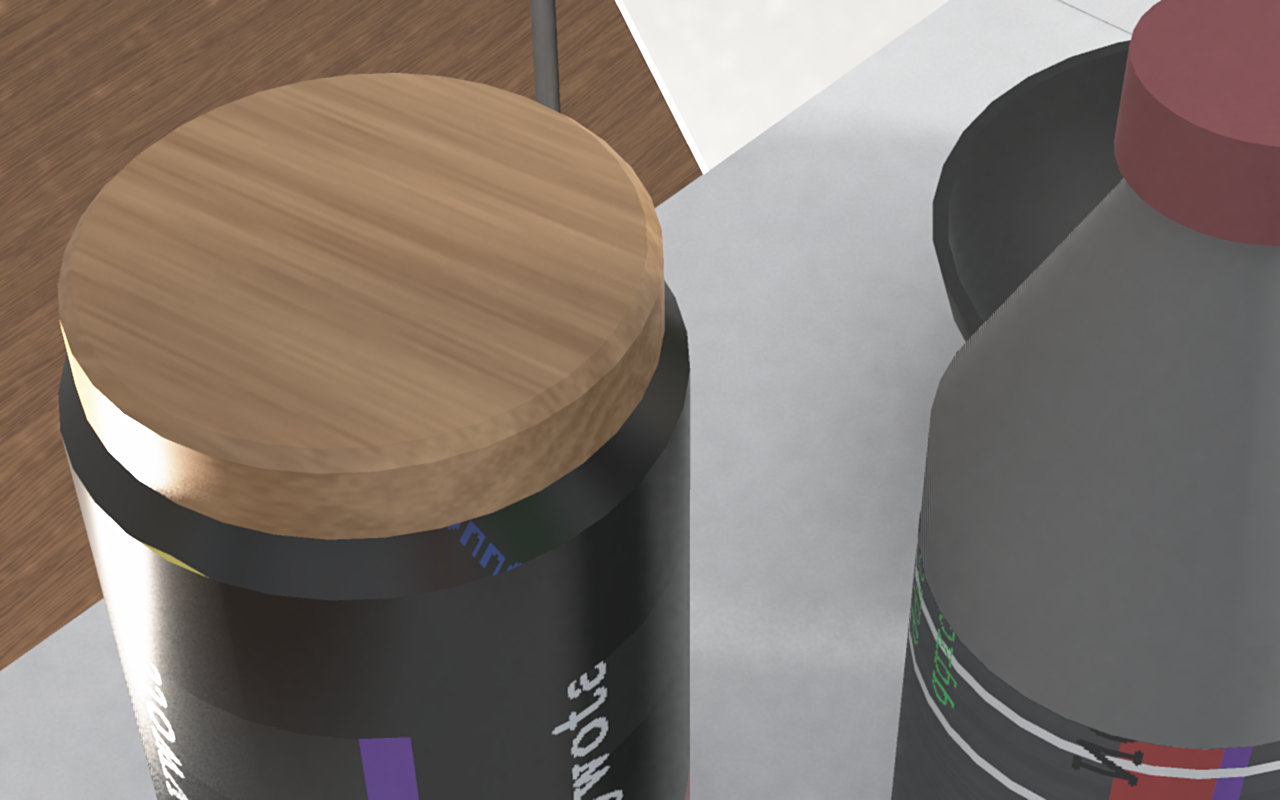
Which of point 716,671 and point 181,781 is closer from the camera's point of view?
point 181,781

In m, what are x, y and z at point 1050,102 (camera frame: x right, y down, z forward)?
(0.084, -0.061, 0.484)

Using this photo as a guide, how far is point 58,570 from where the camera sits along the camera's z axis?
2264 millimetres

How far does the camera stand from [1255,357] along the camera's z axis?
0.255 meters

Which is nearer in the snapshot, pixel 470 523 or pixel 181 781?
pixel 470 523

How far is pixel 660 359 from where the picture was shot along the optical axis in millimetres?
299

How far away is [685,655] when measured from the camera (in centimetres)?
33.4

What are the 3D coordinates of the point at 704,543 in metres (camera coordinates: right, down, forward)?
(0.012, 0.028, 0.456)

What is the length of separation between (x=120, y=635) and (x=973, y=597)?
0.112 metres

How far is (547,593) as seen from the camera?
0.936 ft

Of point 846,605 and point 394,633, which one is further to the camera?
point 846,605

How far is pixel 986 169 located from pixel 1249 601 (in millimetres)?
221

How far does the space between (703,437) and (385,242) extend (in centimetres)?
19.3

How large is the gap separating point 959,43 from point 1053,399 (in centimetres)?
31.8

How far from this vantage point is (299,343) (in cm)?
27.8

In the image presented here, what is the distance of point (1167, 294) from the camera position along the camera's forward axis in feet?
0.840

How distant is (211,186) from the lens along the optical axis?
299mm

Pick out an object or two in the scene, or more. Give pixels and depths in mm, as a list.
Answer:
- jar [386, 450]: 265 mm
